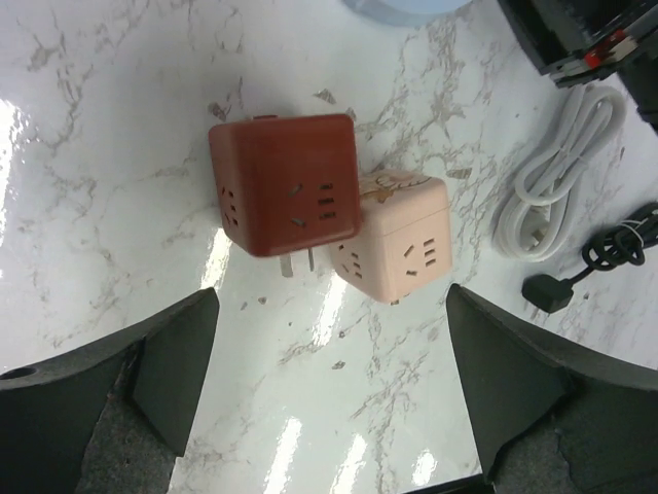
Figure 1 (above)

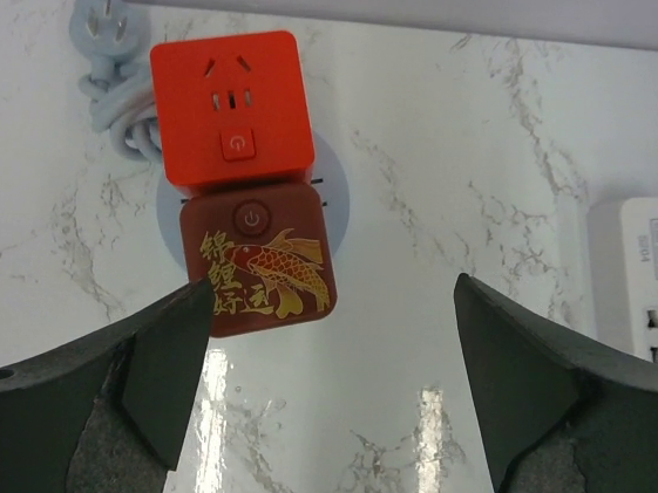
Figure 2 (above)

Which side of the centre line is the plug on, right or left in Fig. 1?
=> right
